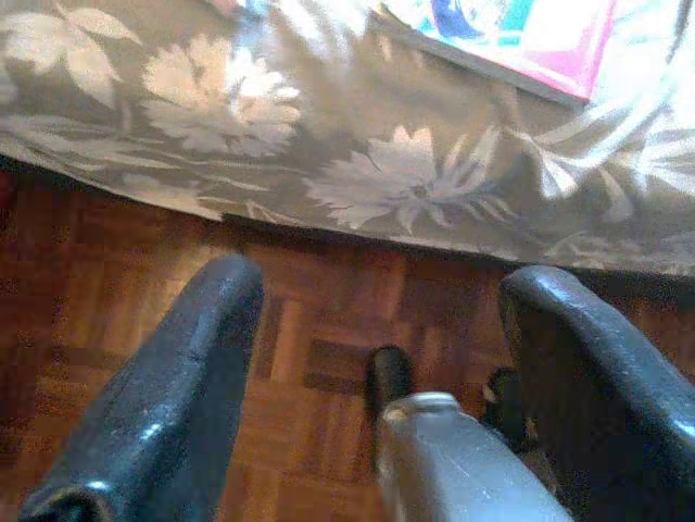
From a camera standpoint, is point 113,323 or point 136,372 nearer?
point 136,372

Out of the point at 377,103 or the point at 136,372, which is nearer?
the point at 136,372

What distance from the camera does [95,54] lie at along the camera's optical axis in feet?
0.913

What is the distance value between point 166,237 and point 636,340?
27.19 inches

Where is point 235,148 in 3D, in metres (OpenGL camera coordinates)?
(-0.087, 0.084, -0.332)

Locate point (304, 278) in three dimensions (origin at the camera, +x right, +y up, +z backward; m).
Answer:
(-0.071, -0.031, -0.686)

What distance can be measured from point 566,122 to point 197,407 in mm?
303

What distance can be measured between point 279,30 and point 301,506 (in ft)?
2.124

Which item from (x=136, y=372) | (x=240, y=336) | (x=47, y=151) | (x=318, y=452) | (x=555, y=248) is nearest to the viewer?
(x=136, y=372)

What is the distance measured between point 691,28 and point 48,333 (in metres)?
0.830

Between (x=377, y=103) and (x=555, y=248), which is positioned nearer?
(x=377, y=103)

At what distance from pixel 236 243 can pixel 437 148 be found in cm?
44.6

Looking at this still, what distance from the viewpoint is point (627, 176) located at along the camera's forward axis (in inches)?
12.27

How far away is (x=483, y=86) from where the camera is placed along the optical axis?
0.917ft

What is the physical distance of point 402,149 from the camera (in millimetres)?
310

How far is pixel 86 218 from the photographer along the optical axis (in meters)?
0.673

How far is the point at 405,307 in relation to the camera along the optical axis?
69.6 cm

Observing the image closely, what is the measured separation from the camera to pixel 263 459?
26.00 inches

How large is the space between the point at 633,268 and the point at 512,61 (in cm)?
32.0

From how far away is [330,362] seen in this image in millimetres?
679

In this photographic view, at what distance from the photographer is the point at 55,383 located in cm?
65.5

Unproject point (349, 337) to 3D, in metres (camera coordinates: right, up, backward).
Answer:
(-0.001, -0.123, -0.683)

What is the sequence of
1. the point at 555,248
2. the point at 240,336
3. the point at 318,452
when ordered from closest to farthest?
the point at 240,336
the point at 555,248
the point at 318,452
